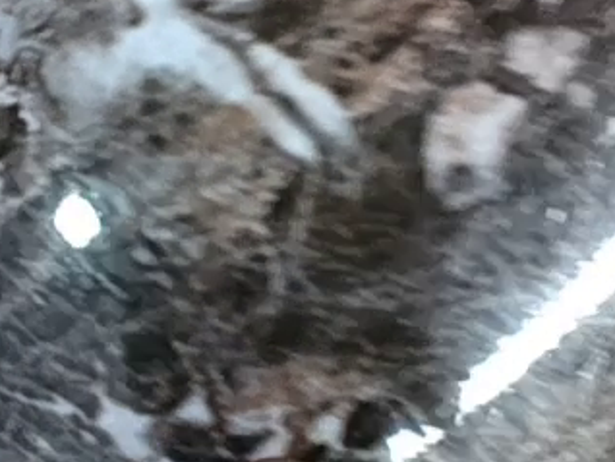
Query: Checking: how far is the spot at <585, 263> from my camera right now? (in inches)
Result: Roughly 3.6 in.
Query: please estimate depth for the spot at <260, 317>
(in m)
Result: Roughly 0.092 m.
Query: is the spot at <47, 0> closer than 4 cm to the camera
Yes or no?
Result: No.
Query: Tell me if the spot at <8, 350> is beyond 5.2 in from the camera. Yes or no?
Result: No.
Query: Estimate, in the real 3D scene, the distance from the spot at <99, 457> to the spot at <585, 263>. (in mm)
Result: Roughly 80 mm.
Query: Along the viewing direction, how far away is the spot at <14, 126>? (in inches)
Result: Roughly 3.3 in.
